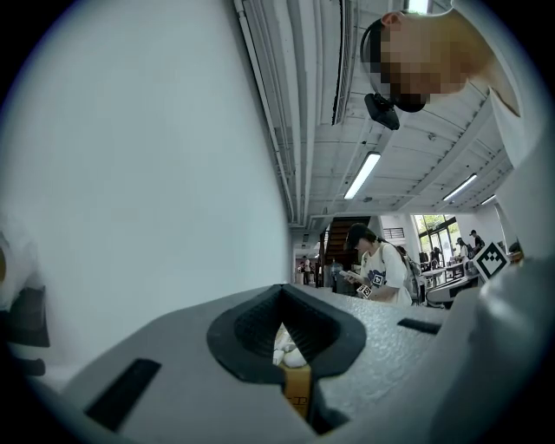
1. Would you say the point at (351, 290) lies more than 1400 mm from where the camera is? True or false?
true
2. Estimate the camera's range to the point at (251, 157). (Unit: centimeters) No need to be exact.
about 92 cm
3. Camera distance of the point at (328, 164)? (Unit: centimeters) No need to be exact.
about 213 cm
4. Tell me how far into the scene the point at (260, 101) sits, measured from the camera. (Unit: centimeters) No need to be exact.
about 109 cm
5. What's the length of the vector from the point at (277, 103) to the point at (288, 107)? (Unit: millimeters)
about 122 mm
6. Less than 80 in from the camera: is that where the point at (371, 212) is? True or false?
false
